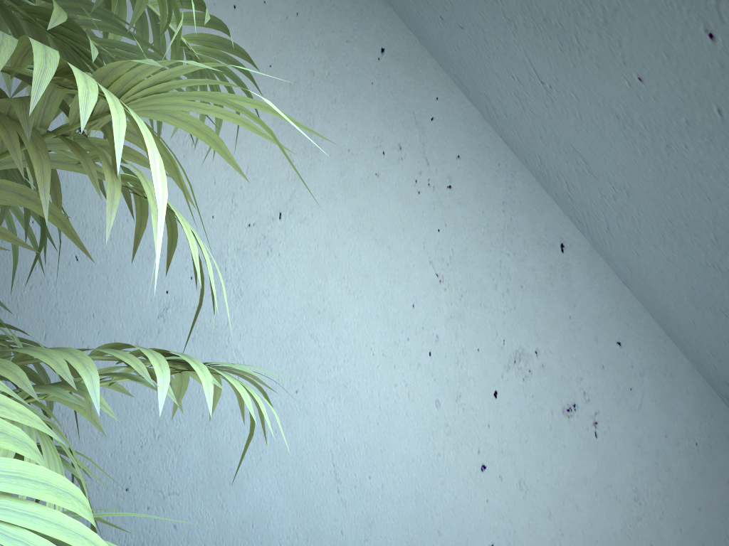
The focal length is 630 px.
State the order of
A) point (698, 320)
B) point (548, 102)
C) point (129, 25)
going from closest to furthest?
1. point (129, 25)
2. point (548, 102)
3. point (698, 320)

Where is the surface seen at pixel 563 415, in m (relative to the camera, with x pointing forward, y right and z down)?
(1.44, 0.45, 0.32)

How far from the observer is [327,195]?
1442 mm

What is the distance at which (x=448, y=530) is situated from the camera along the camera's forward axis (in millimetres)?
1406

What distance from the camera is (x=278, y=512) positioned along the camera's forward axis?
54.8 inches

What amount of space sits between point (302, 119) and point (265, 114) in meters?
0.09

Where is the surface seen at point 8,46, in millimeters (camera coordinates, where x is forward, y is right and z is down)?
(329, -186, -118)

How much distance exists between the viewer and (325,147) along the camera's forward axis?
1.45 m

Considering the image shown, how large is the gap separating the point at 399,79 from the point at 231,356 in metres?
0.74

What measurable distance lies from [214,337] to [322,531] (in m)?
0.49

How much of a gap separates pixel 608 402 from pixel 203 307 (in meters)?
0.94

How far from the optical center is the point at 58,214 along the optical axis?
43 cm

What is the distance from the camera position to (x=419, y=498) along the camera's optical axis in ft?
4.62

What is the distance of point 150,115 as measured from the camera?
41cm

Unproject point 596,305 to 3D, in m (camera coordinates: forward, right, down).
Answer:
(1.46, 0.54, 0.07)

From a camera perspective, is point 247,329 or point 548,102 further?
point 247,329

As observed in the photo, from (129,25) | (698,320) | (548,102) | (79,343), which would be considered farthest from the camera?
(79,343)

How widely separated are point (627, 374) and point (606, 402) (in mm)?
81

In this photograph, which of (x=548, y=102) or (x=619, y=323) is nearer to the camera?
(x=548, y=102)

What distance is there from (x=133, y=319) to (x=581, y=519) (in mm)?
1101

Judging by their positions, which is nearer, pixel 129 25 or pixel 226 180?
pixel 129 25

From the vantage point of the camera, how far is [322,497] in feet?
4.58

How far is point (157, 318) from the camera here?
1405mm
